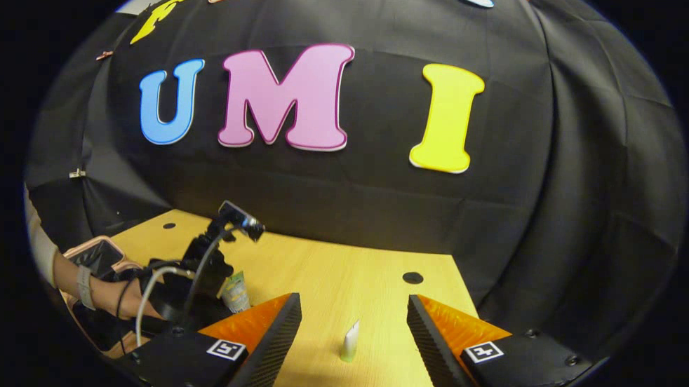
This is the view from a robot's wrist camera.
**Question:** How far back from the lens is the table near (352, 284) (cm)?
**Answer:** about 48.7cm

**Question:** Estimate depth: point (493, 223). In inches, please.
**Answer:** about 22.6in

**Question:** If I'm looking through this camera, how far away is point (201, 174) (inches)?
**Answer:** about 23.9in

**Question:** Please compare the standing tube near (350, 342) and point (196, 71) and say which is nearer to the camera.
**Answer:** the standing tube near (350, 342)

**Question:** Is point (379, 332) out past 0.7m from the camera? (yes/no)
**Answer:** no

